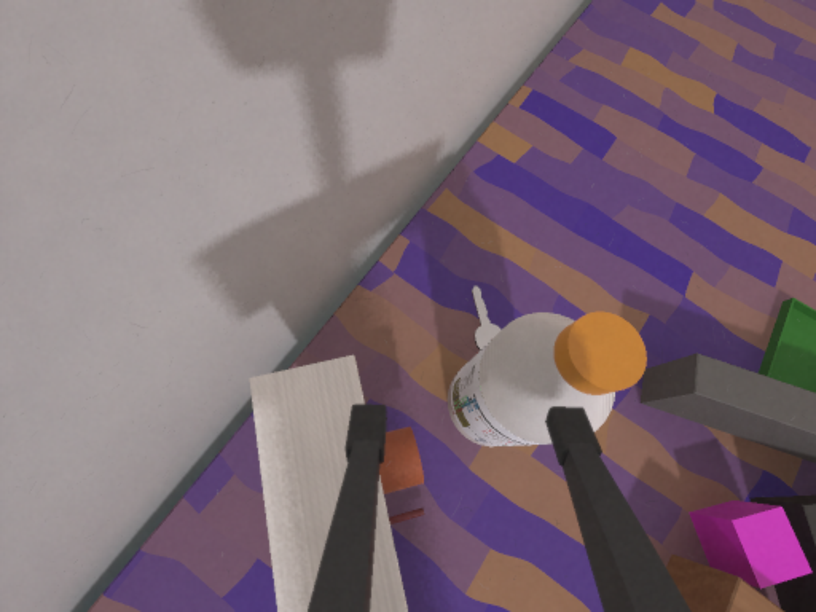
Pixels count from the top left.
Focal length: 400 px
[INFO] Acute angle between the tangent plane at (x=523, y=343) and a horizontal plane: 60°
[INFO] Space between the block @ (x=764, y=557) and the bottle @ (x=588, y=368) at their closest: 0.127 m
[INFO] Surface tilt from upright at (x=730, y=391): 90°
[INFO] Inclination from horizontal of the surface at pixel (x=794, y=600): 90°
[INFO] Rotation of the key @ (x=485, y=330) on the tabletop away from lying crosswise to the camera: 79°
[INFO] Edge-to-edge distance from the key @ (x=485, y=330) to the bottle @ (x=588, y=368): 0.005 m
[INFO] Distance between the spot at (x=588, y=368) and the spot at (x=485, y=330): 0.174 m
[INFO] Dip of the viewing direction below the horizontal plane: 70°
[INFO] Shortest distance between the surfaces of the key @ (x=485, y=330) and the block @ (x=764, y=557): 0.173 m
